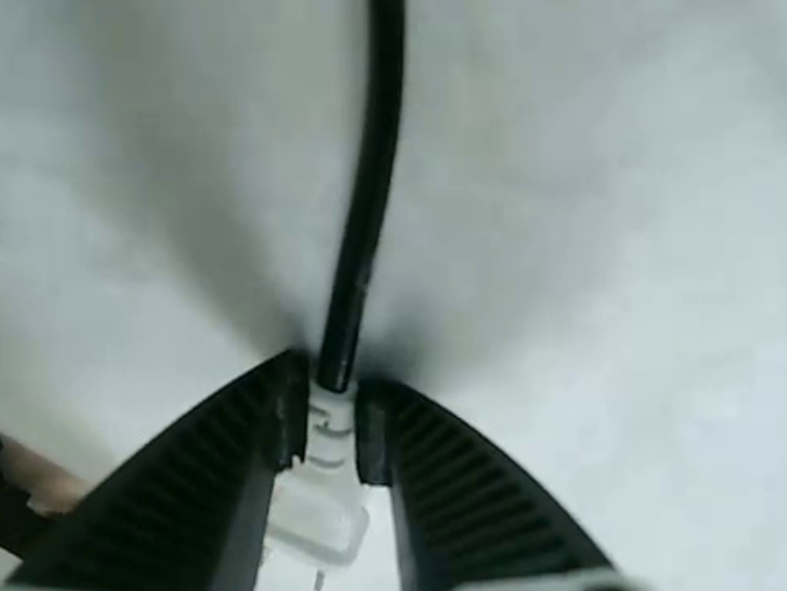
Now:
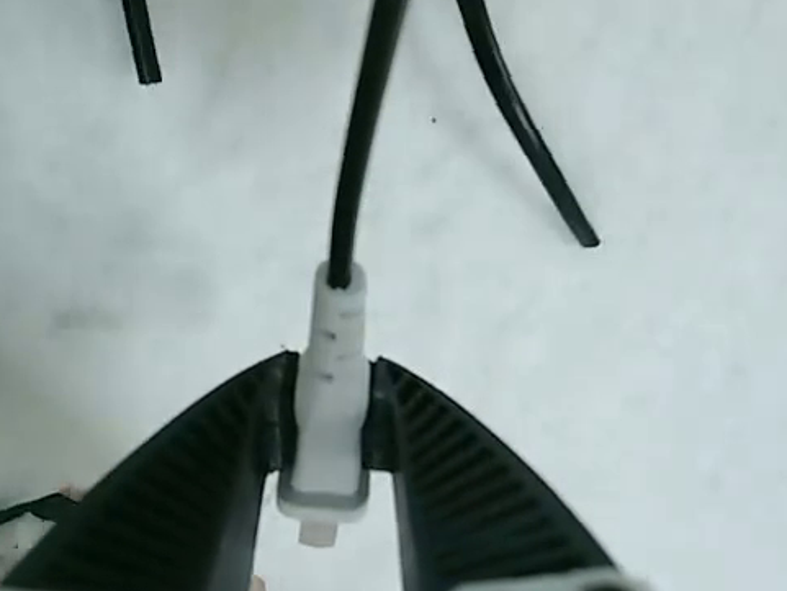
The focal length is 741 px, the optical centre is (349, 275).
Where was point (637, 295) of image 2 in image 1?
out of view
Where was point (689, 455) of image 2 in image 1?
out of view
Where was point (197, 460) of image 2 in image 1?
on the gripper
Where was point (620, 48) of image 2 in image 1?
out of view
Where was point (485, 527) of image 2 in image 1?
on the gripper
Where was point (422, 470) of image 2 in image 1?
on the gripper
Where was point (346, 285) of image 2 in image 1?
moved
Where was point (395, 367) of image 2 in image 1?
on the gripper
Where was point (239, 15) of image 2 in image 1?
out of view
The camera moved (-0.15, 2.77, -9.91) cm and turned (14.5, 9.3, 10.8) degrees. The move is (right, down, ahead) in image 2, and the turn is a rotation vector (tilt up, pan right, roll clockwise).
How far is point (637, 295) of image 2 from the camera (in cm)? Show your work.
Match in image 1: out of view, so can't triangulate
Depth by eye: about 19.4 cm
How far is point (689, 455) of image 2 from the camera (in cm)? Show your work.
Match in image 1: out of view, so can't triangulate
Depth by eye: about 21.8 cm
